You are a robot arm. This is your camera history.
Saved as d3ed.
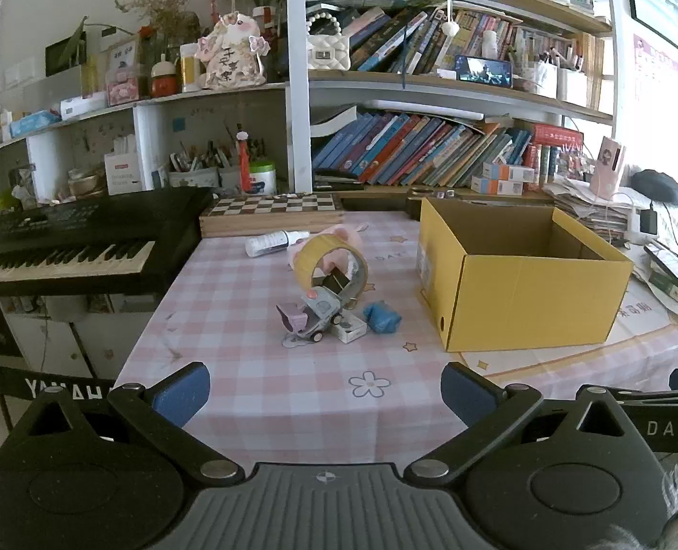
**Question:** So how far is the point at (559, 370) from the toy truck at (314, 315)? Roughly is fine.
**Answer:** 29 cm

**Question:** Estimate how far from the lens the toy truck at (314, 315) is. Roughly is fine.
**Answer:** 39 cm

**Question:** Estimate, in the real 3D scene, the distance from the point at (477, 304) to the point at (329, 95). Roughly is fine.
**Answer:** 82 cm

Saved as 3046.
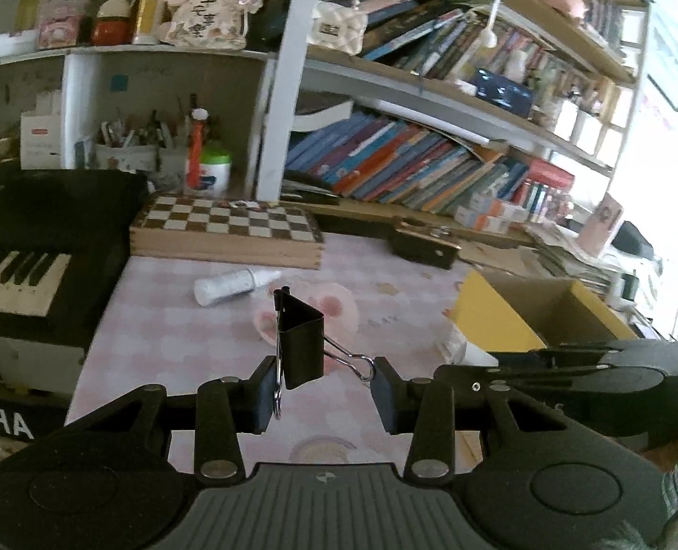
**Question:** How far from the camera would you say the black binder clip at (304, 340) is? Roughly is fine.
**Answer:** 14 cm

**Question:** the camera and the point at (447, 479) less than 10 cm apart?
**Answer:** Yes

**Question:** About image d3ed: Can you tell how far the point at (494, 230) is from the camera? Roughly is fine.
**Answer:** 54 cm

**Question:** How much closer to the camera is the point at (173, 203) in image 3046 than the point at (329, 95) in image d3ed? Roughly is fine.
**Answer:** 41 cm

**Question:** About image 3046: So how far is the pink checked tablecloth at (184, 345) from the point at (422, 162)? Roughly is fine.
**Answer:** 61 cm

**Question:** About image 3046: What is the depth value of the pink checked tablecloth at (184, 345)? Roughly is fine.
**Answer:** 34 cm

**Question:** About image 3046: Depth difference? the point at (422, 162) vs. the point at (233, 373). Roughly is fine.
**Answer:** 41 cm

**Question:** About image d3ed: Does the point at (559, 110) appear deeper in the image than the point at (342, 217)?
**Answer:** Yes

